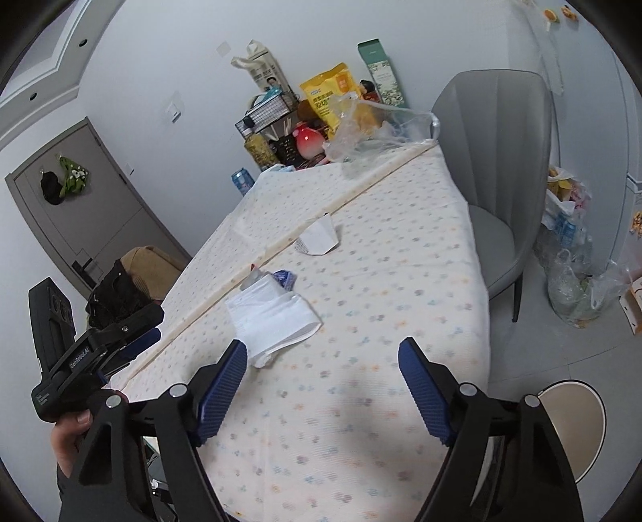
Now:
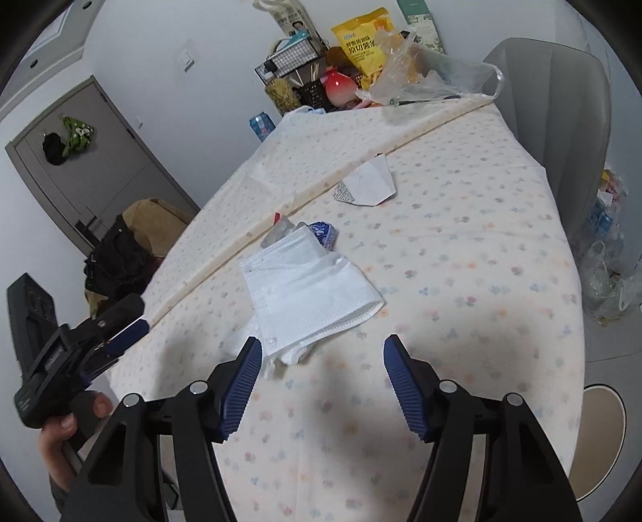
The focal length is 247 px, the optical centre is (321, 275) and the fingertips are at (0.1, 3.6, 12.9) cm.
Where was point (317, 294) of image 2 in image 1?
[278, 320]
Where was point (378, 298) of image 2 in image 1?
[317, 321]
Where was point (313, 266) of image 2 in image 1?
[275, 301]
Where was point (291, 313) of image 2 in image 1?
[260, 333]
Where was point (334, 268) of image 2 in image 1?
[290, 302]
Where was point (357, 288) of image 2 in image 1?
[304, 315]
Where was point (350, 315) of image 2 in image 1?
[298, 332]
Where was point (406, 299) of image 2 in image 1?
[337, 320]
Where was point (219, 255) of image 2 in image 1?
[210, 297]
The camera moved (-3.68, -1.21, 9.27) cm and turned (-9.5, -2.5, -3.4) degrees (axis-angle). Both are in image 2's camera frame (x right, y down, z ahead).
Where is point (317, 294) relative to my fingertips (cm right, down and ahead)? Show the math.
Same point in image 1: (278, 320)
Lens distortion: small
Corrected for the turn = (278, 320) rotated by (9.5, 2.5, 3.4) degrees = (288, 276)
Shift in x = 288 - 317 = -29 px
Pixels from centre = 288 - 321 = -33 px
Depth = (focal length * move right - pixels from centre * move ahead) / shift = (247 * (-3.68) - (-33) * 9.27) / (-29) = (-908.96 - (-305.91)) / (-29) = -603.05 / (-29) = 20.8 cm
Right of the camera = (x - centre x) * depth / focal length = (317 - 321) * 20.8 / 247 = -0.3 cm
Down from the camera = (y - centre y) * depth / focal length = (294 - 275) * 20.8 / 247 = 1.6 cm
Offset = (right, down, depth) - fingertips = (-0.3, 1.6, 20.8) - (0.1, 3.6, 12.9) = (-0.4, -2.0, 7.9) cm
Would the fingertips close on that exact spot? no
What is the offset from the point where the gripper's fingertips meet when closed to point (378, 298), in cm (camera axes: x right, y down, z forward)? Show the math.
Same point in image 1: (317, 321)
Lens distortion: small
Corrected for the turn = (317, 321) rotated by (9.5, 2.5, 3.4) degrees = (326, 280)
Shift in x = 326 - 378 = -52 px
Pixels from centre = 326 - 321 = 5 px
Depth = (focal length * move right - pixels from centre * move ahead) / shift = (247 * (-3.68) - 5 * 9.27) / (-52) = (-908.96 - 46.35) / (-52) = -955.31 / (-52) = 18.4 cm
Right of the camera: about 4.4 cm
Down from the camera: about 1.8 cm
Offset = (right, down, depth) - fingertips = (4.4, 1.8, 18.4) - (0.1, 3.6, 12.9) = (4.3, -1.8, 5.5) cm
Would the fingertips close on that exact spot? no
